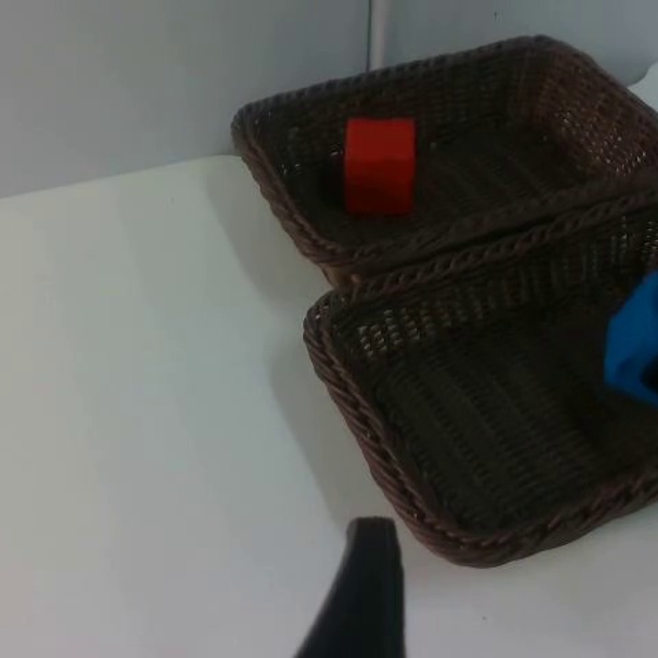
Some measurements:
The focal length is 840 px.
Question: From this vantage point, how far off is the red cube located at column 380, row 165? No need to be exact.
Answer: About 585mm.

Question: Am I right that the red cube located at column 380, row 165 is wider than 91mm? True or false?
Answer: False.

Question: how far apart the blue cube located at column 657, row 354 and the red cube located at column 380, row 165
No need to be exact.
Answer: About 234mm.

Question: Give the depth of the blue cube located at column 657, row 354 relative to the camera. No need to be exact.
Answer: About 445mm.

